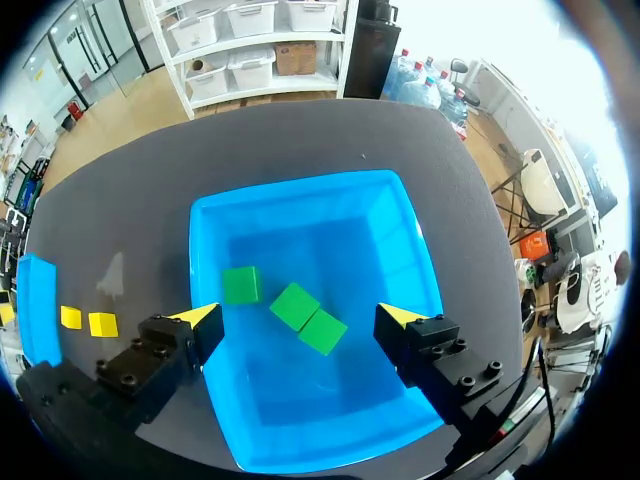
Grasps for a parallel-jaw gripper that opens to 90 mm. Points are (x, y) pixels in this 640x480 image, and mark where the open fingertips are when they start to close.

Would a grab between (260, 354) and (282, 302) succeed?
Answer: No

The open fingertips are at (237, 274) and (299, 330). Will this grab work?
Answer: No

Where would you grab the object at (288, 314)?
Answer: [[288, 338], [327, 296]]

